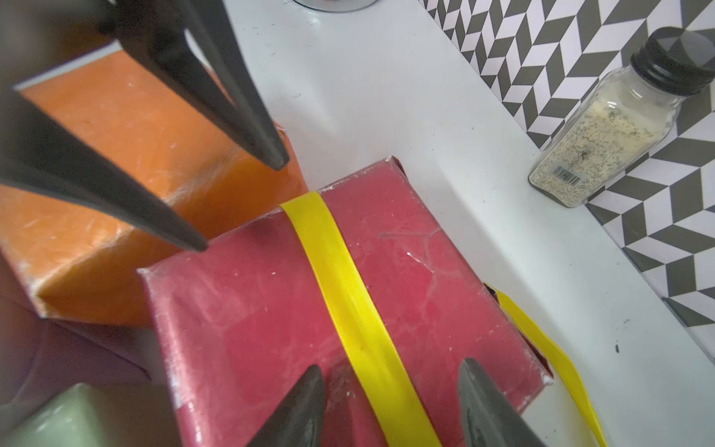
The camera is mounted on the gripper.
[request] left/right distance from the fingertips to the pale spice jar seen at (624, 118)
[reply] Right: 188 millimetres.
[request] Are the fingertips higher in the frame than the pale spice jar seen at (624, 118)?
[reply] No.
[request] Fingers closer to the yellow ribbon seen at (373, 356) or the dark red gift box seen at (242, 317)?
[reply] The yellow ribbon.
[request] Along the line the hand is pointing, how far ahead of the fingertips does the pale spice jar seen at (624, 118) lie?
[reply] 139 millimetres.
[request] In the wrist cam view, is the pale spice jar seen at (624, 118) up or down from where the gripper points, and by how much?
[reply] Up: 74 millimetres.
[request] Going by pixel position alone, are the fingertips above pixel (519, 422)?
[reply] Yes.
